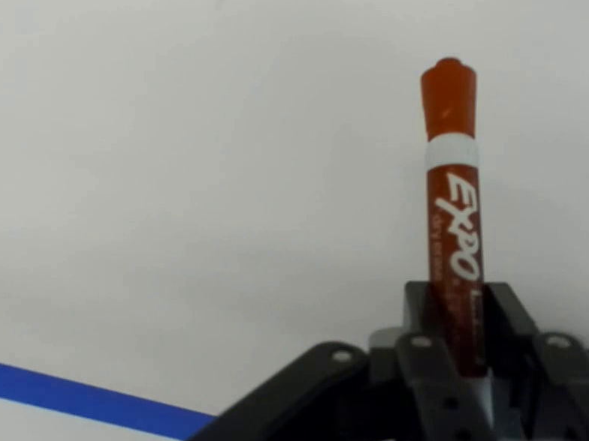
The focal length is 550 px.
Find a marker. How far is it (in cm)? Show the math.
Location: (450, 150)
Edge pixels: (428, 218), (480, 217)
Span in pixels = √((480 - 428)² + (218 - 217)²) = 52 px
Actual span ≈ 1.5 cm
Depth = focal length · actual span / span in pixels = 550 · 1.5 / 52 = 15.9 cm
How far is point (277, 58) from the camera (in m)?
0.280
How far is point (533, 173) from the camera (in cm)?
31.1
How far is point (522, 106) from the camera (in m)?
0.298
